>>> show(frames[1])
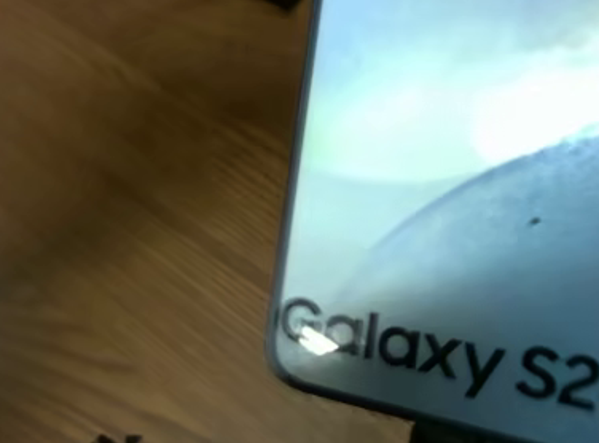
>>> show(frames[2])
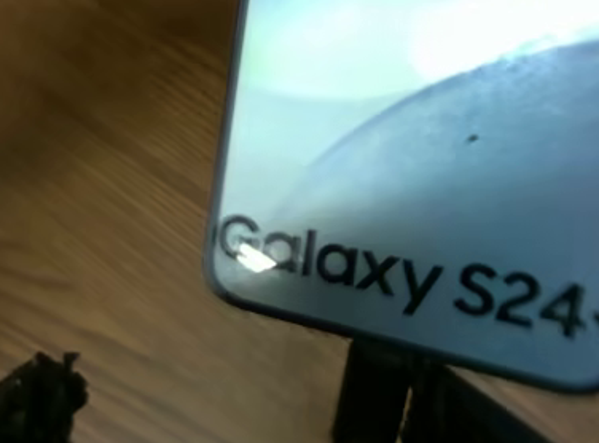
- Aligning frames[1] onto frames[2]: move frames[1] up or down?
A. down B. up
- B
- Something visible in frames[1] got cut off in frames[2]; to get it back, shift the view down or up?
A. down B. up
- B
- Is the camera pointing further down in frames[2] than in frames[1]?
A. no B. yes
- B
